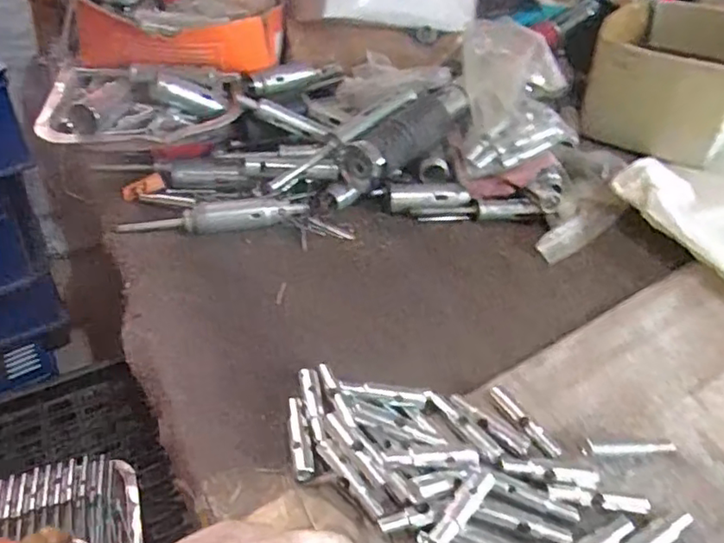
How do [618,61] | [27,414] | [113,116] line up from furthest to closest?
1. [27,414]
2. [618,61]
3. [113,116]

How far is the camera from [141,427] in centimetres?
71.9

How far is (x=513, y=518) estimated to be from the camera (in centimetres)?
32.0

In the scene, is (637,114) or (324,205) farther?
(637,114)

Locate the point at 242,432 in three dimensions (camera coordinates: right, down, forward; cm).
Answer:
(-7.1, 9.5, 34.6)

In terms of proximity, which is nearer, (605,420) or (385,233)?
(605,420)

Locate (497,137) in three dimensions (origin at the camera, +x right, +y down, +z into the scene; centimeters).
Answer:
(11.8, -11.8, 53.7)

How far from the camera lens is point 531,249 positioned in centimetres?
51.3

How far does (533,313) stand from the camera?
45.0cm

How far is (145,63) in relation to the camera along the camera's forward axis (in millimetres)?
533

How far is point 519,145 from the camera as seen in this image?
52.8cm

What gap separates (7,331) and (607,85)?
91.4cm

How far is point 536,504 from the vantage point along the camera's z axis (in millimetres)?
328

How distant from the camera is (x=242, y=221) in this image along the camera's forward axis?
1.600 feet

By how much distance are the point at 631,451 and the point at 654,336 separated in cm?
11.2

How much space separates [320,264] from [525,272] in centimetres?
16.5

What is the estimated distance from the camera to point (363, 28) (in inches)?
24.45

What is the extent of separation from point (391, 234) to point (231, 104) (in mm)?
182

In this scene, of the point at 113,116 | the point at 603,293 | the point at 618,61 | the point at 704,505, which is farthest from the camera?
the point at 618,61

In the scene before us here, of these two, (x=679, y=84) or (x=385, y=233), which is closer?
(x=385, y=233)

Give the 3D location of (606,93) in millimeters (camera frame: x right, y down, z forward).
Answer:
(239, -175, 608)

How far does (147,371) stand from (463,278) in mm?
248

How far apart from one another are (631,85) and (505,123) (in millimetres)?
147
